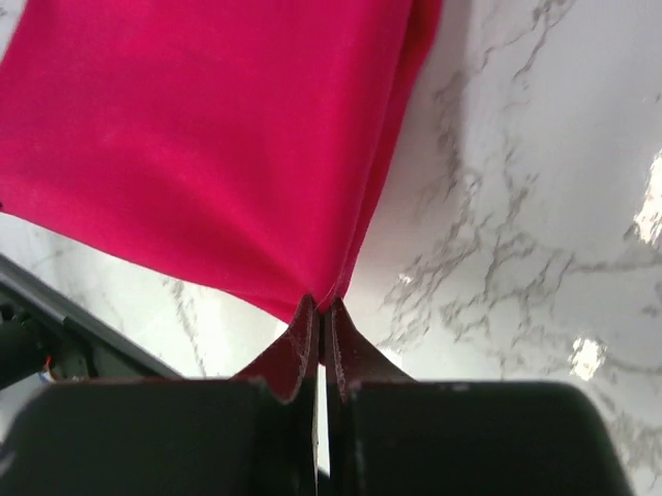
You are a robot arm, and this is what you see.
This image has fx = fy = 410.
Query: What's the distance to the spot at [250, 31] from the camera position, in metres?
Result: 0.166 metres.
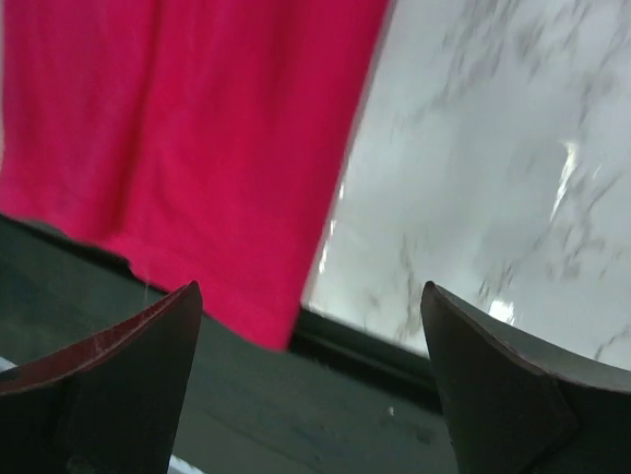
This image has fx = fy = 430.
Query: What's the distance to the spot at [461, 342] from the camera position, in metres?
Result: 0.110 metres.
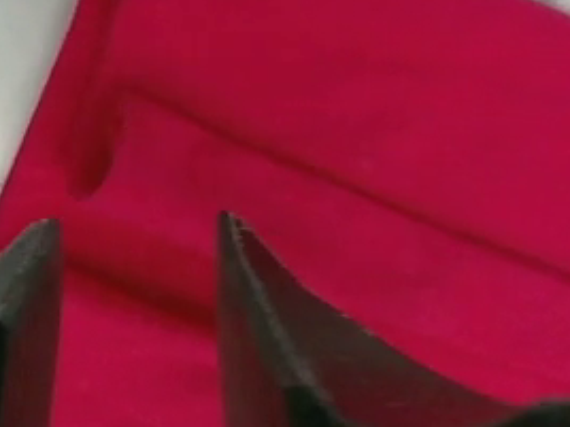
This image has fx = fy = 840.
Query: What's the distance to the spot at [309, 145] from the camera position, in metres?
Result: 0.238 metres.
